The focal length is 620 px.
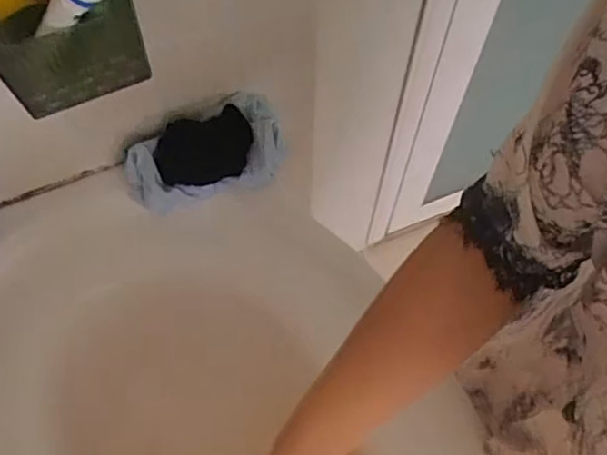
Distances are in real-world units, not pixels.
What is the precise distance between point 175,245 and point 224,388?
19.9 cm

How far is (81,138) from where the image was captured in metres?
0.622

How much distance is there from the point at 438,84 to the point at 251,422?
657mm

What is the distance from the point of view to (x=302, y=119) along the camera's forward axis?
36.99 inches

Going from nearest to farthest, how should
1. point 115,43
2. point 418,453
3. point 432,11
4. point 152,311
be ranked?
point 115,43, point 418,453, point 152,311, point 432,11

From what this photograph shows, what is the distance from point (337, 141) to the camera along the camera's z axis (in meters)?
1.053

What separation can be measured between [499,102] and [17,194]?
91.7cm

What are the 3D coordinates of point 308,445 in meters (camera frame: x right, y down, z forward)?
(0.003, 0.146, 0.412)

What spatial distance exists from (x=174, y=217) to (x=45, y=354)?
0.224 metres

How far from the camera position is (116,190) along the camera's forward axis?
2.152ft

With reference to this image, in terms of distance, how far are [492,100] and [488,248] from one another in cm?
88.6

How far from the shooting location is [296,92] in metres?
0.893

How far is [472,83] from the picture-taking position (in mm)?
1133

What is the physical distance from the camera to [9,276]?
0.646 m

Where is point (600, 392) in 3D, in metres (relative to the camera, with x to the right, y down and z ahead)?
(0.178, 0.100, 0.381)

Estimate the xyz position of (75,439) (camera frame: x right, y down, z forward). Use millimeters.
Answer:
(-271, 251, 714)

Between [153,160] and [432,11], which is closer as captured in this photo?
[153,160]

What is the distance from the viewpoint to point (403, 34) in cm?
89.8

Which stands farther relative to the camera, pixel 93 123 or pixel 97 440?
pixel 97 440

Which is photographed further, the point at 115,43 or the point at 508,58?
the point at 508,58

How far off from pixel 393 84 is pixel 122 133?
516 mm

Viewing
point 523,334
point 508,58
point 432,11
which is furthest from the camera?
point 508,58

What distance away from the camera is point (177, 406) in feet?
2.429
